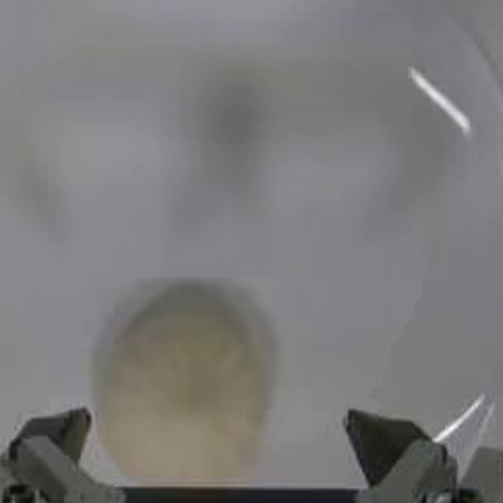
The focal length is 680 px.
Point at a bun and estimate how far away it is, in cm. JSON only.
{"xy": [181, 377], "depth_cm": 32.3}
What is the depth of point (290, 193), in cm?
33.2
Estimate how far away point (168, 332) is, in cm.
32.4
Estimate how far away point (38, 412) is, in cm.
31.9
